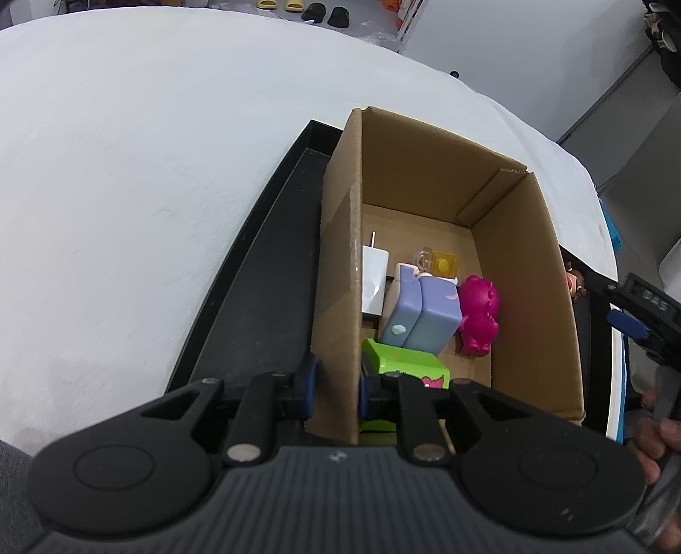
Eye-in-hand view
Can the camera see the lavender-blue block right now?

yes

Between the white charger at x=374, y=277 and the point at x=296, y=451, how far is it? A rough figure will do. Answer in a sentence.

I get 17 centimetres.

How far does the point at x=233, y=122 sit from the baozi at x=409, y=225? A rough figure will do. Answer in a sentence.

I can't answer that: there isn't a baozi in the photo.

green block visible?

yes

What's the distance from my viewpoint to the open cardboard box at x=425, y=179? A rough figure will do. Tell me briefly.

Close to 24 centimetres.

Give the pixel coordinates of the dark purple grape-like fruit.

I don't see a dark purple grape-like fruit.

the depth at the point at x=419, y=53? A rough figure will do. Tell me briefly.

Around 115 centimetres.

